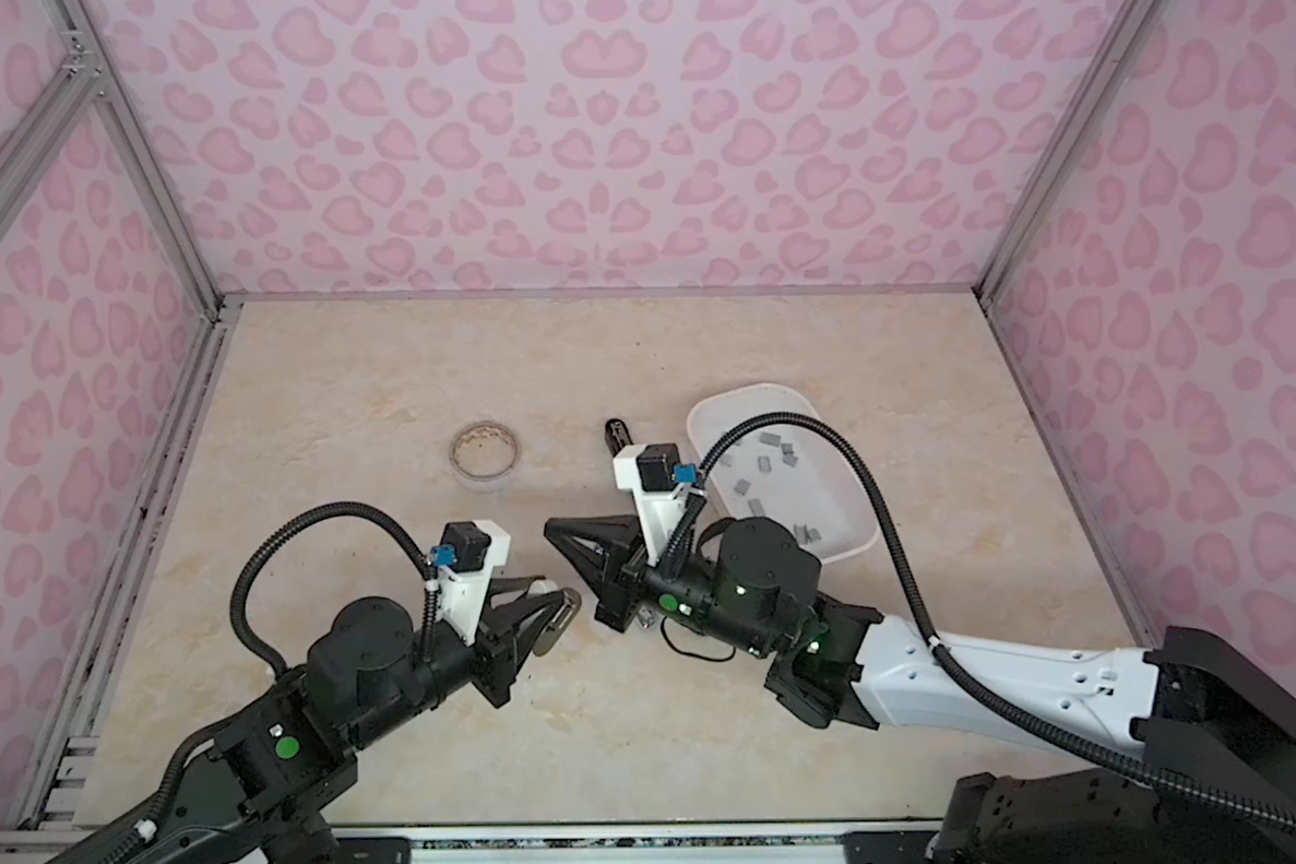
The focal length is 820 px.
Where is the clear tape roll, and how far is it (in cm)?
(486, 450), 105.5 cm
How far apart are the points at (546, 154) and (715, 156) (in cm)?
22.7
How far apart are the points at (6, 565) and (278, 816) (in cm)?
48.4
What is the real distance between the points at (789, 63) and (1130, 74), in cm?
39.2
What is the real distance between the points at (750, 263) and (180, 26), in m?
0.82
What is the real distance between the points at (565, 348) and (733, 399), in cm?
26.1
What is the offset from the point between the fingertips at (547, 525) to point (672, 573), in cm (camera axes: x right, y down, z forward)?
9.7, 1.9, -9.1
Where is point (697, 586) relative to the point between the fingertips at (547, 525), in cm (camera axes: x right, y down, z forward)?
11.9, 3.2, -7.6
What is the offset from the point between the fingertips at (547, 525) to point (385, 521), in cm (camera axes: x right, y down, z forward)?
-11.7, -2.7, -12.3
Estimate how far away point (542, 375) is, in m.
1.14
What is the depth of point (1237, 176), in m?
0.83
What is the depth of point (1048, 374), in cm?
114.6
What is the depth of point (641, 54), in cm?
98.3
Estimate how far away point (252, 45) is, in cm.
96.7
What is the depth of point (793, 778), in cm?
80.9
